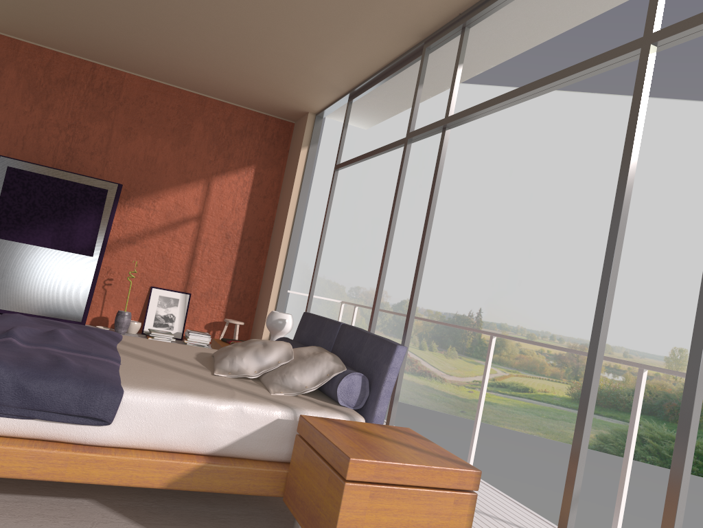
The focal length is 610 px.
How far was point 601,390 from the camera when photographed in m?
21.3

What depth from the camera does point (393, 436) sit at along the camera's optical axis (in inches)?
105

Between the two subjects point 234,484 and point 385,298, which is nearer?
point 234,484

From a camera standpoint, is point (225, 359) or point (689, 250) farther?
point (689, 250)

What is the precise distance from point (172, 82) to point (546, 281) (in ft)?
59.1

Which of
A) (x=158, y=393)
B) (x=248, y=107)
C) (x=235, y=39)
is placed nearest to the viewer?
(x=158, y=393)

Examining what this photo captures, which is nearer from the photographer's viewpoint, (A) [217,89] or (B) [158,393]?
(B) [158,393]

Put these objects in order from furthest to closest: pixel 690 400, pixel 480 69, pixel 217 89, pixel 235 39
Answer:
1. pixel 217 89
2. pixel 235 39
3. pixel 480 69
4. pixel 690 400

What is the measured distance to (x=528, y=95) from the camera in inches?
129

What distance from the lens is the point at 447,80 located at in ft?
17.5

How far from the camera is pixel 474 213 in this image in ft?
76.6

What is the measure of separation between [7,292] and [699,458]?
70.3ft

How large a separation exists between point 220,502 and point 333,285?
21.7 m

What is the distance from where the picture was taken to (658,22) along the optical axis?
98.4 inches

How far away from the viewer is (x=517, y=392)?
22.1 metres

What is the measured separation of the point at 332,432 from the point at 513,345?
2085 centimetres

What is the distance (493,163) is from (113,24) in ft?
63.7

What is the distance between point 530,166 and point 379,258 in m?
6.70

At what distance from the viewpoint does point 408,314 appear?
13.2 feet

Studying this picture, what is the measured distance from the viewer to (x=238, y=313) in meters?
7.40

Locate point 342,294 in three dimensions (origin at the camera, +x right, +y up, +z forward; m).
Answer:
(-0.35, -1.23, 24.56)

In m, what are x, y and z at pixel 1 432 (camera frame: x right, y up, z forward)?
(-1.38, -0.67, 2.40)

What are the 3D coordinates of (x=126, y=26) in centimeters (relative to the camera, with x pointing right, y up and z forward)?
(-205, 217, 556)
